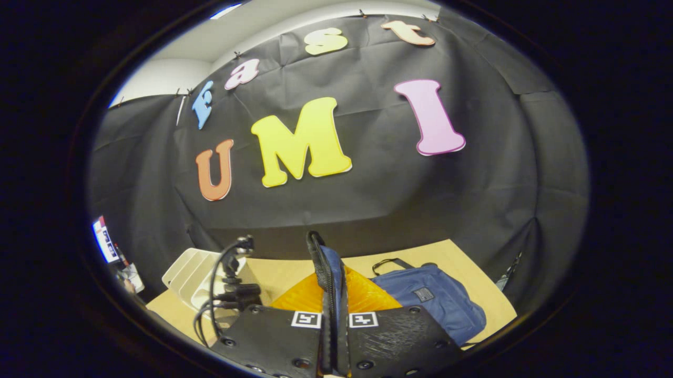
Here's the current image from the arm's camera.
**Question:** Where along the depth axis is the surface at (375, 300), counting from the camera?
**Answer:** 3.3 inches, roughly.

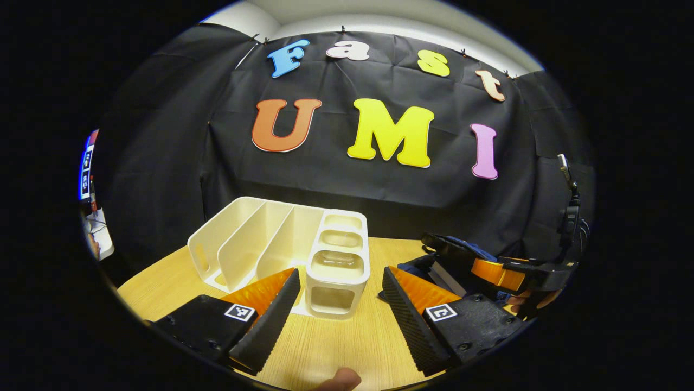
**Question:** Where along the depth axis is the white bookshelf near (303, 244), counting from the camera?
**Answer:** 17.3 inches, roughly.

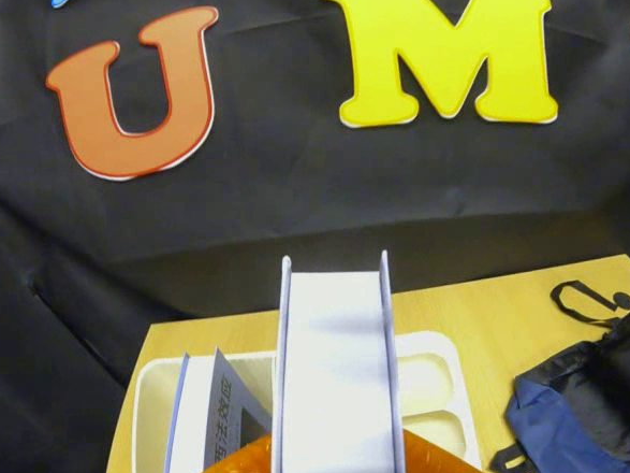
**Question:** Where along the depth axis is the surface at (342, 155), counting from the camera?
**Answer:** 19.5 inches, roughly.

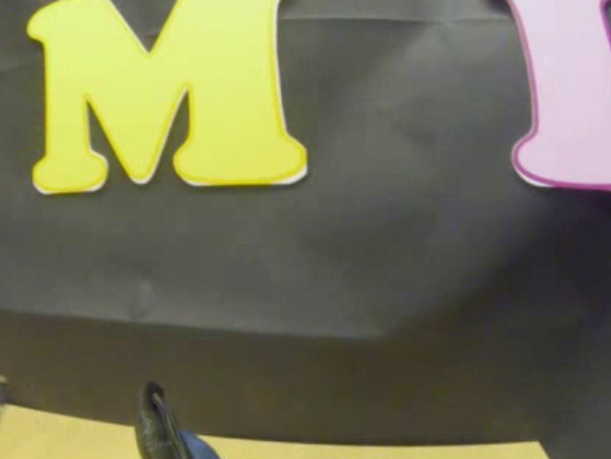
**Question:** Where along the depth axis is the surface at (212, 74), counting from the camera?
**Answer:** 19.5 inches, roughly.

